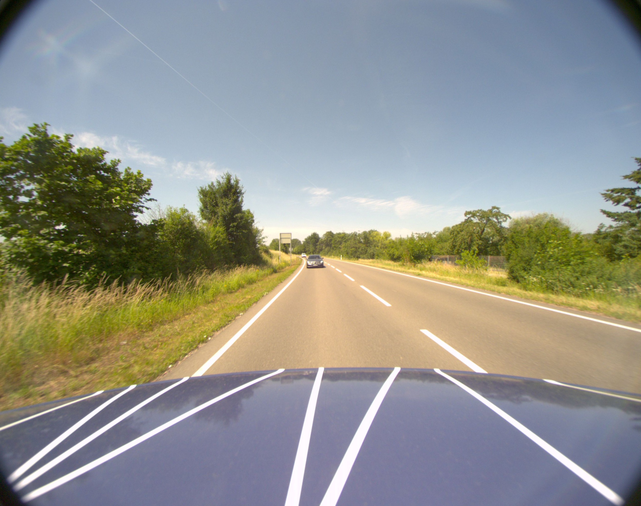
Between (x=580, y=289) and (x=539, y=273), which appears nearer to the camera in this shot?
(x=580, y=289)

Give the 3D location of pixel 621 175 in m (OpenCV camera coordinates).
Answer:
(35.34, -9.42, 26.55)

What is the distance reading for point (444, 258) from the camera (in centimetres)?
3476

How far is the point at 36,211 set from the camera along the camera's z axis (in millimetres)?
5405

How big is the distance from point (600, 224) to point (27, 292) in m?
53.0

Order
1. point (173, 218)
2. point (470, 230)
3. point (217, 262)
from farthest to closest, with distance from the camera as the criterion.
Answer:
point (470, 230)
point (217, 262)
point (173, 218)

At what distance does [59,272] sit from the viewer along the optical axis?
5.34m

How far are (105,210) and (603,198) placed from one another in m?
46.0

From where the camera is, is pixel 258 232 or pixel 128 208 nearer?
pixel 128 208

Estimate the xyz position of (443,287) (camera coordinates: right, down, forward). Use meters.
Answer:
(5.13, 1.36, 9.46)

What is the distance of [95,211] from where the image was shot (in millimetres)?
6562

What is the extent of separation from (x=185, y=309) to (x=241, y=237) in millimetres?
12201

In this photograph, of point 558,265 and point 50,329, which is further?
point 558,265

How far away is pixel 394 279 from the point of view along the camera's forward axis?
42.0ft

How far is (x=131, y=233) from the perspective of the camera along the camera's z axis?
795cm

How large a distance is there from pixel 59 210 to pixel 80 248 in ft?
4.08

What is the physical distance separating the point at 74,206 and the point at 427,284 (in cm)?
1267

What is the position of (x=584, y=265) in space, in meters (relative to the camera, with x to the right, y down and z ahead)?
(9.63, 0.37, 8.24)

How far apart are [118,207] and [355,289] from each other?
8.71 m

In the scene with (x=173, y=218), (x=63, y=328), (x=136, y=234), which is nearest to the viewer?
(x=63, y=328)

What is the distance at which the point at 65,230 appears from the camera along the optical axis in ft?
22.7

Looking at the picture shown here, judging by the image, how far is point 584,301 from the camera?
6840 mm

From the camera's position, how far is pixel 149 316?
5.26 m
